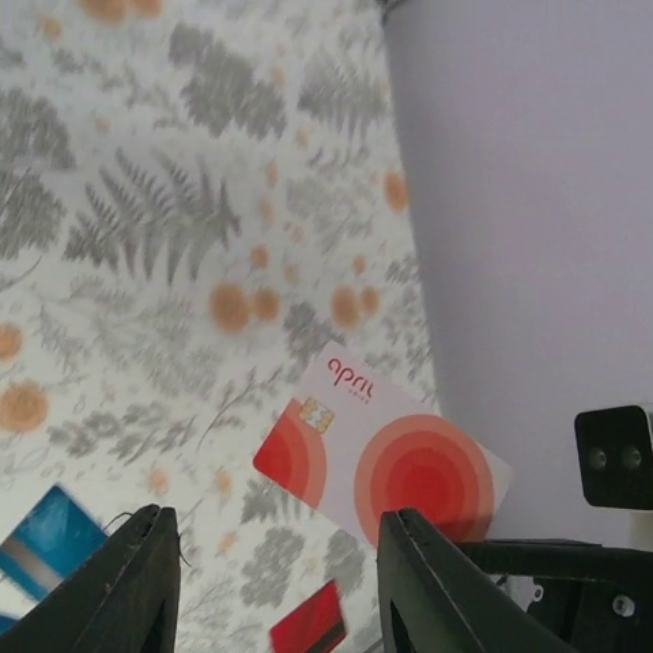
Please say which way the teal credit card at (57, 536) must be moved horizontally for it to be centred in this photo.
Right
Can you tell me if the white-and-red card at (370, 456) is too wide for a gripper that opens to 3 in?
Nope
From the white-and-red card at (370, 456) to the teal credit card at (57, 536): what is the 3D move in camera-relative left/right, up/down and forward/back?
6.2 in to the left, 3.1 in down, 5.5 in forward
